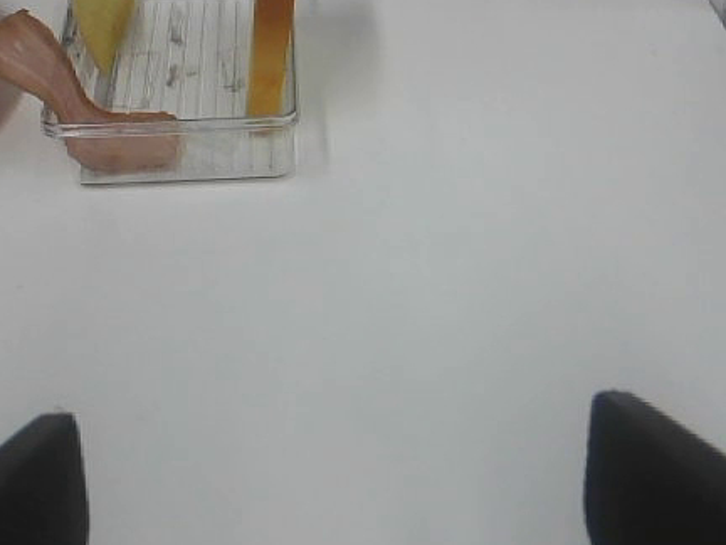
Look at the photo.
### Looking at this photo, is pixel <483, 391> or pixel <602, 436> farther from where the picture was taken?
pixel <483, 391>

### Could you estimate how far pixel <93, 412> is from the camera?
14.7 in

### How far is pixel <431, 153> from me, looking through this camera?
18.8 in

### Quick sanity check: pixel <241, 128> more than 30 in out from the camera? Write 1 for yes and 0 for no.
0

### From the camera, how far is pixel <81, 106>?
17.1 in

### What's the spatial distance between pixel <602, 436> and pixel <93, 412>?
11.9 in

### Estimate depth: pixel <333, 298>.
16.3 in

